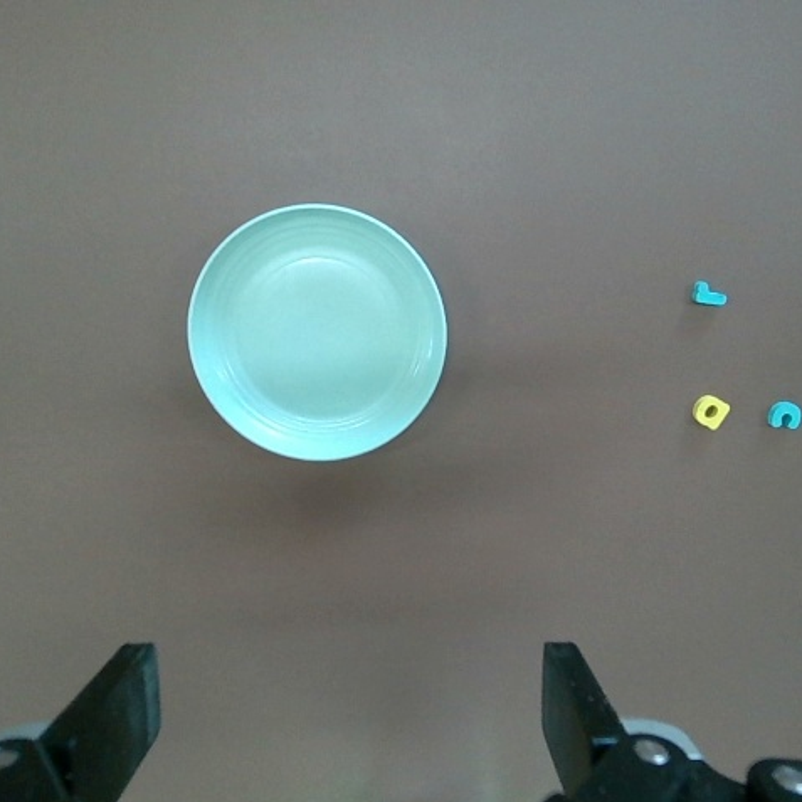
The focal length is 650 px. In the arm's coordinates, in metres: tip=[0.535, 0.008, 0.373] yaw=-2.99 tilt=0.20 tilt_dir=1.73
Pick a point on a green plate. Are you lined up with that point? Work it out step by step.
Green plate: at (318, 328)
Going straight down, the gripper lands at: (379, 356)
Offset right in the image: about -0.048 m
Offset up in the image: about 0.024 m
Image right, in the arm's axes = (cos(yaw), sin(yaw)) = (cos(-2.99), sin(-2.99)) = (-0.989, -0.151)
Image up, in the arm's axes = (-sin(yaw), cos(yaw)) = (0.151, -0.989)
Move = offset right * image right + offset up * image up = -0.048 * (-0.989, -0.151) + 0.024 * (0.151, -0.989) = (0.051, -0.016) m
Target = tip + move = (0.535, 0.008) + (0.051, -0.016) = (0.586, -0.008) m
Length of the move = sqrt(0.051^2 + (-0.016)^2) = 0.053 m
Lined up (within 0.02 m)? 0.053 >= 0.02, so no
